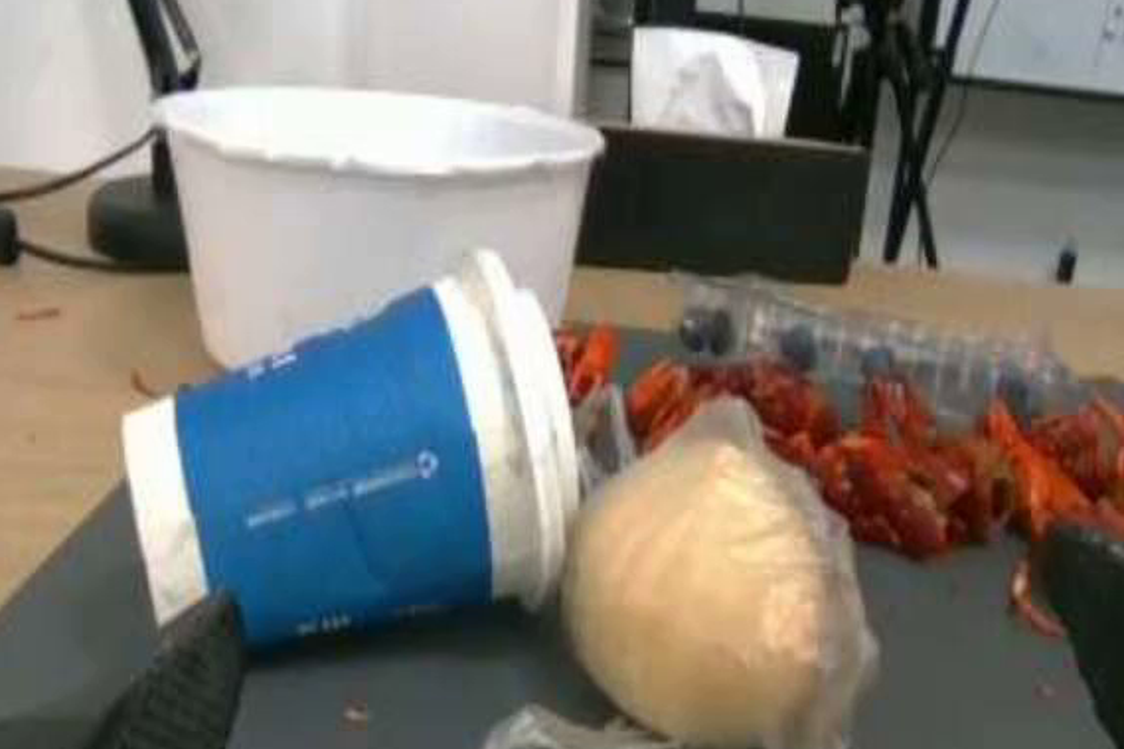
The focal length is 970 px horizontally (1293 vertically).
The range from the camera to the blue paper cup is 27.4 cm.
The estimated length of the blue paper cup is 12.6 cm.
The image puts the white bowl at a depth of 40.5 cm.
